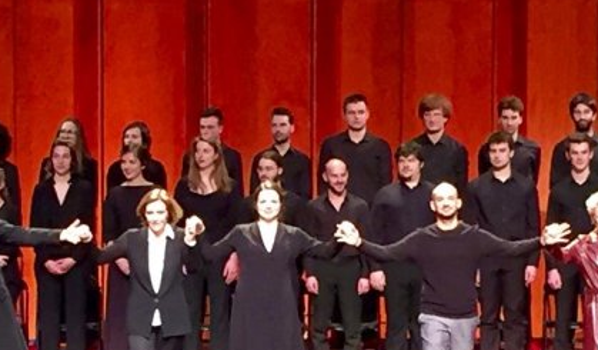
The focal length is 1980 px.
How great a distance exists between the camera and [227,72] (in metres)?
13.8

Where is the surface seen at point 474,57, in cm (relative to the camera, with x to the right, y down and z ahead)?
(121, -81, 1386)

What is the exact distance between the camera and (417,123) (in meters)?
13.8

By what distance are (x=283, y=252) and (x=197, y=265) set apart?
30.7 inches

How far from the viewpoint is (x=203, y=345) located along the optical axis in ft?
40.9

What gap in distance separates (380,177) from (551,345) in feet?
5.57

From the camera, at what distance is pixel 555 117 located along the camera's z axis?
1382cm

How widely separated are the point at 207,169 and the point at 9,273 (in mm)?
1303

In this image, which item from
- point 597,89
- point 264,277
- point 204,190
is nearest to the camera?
point 264,277

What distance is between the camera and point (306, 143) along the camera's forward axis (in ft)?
45.3

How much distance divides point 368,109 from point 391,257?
402 centimetres

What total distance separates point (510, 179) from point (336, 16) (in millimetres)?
3016

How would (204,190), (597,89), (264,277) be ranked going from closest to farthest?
(264,277)
(204,190)
(597,89)

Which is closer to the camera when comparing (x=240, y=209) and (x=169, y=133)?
(x=240, y=209)

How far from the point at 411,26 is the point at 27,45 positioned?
267cm

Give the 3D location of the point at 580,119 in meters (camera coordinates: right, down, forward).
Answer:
(1.62, -0.32, 11.58)

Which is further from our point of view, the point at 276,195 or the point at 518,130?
the point at 518,130

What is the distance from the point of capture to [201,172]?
36.6 ft

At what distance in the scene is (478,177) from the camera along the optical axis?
11342 mm

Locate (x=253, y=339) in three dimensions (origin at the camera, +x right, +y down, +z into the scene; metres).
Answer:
(-0.22, 0.78, 9.43)

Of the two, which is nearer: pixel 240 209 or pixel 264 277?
pixel 264 277

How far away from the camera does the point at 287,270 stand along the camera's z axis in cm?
953

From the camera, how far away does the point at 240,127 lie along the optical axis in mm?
13845
